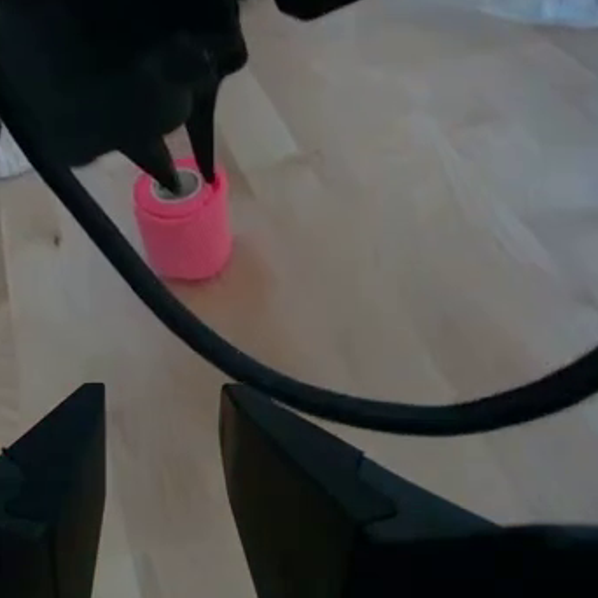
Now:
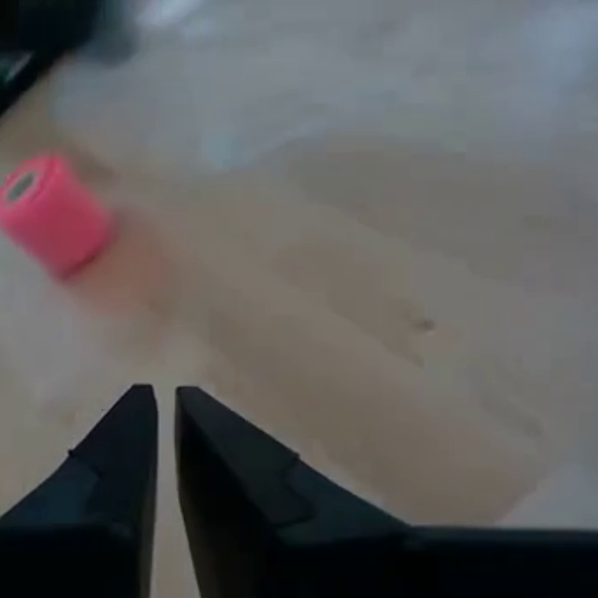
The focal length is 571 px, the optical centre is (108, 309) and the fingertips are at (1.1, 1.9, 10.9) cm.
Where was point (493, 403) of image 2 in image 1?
out of view
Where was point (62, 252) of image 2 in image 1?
[177, 268]
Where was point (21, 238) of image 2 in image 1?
[147, 236]
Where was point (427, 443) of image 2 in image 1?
out of view
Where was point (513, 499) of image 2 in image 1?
out of view
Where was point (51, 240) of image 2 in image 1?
[173, 254]
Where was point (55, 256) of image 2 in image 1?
[169, 268]
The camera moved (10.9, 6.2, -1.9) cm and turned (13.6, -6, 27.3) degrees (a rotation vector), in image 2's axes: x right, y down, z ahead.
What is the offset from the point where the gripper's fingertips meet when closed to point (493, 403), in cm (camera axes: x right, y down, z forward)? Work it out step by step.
Same point in image 1: out of view, so can't triangulate
Estimated depth ≈ 18.6 cm
Right of the camera ≈ 12.7 cm
Down from the camera ≈ 3.1 cm
Offset = (right, down, depth) - fingertips = (12.7, 3.1, 18.6) - (1.1, 1.9, 10.9) = (11.6, 1.2, 7.7) cm
Is that point where the fingertips would close? no
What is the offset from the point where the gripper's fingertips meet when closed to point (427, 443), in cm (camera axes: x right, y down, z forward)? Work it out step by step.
Same point in image 1: out of view, so can't triangulate
Estimated depth ≈ 19.1 cm
Right of the camera = (x - centre x) · depth / focal length = (427 - 108) · 19.1 / 571 = 10.7 cm
Down from the camera = (y - centre y) · depth / focal length = (443 - 309) · 19.1 / 571 = 4.5 cm
Offset = (right, down, depth) - fingertips = (10.7, 4.5, 19.1) - (1.1, 1.9, 10.9) = (9.6, 2.6, 8.2) cm
Is that point where the fingertips would close? no
